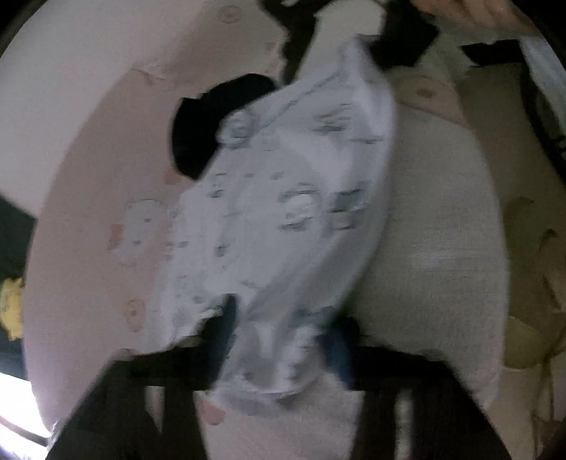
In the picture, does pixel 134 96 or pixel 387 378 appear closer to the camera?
pixel 387 378

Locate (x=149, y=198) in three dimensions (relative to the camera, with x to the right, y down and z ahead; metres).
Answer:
(-0.326, -0.079, 0.472)

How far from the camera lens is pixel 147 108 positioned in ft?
1.702

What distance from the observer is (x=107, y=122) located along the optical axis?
0.468m

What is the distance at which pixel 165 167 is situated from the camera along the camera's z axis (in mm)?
504

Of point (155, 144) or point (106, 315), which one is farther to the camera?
point (155, 144)

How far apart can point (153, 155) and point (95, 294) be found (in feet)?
1.291

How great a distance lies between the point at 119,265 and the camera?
1.338 feet

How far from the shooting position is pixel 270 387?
0.332 ft

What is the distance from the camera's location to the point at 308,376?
0.101 m

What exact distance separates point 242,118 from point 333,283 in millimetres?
188

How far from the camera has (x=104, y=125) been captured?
0.463 m

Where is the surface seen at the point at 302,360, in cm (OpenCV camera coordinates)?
(1.0, 6.8, 10.2)

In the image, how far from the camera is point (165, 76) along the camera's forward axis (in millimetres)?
501

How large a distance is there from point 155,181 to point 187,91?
0.314m

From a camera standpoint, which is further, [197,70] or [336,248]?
[197,70]

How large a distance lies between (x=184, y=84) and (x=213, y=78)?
0.107 meters

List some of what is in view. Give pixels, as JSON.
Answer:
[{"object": "white garment", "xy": [289, 210]}]
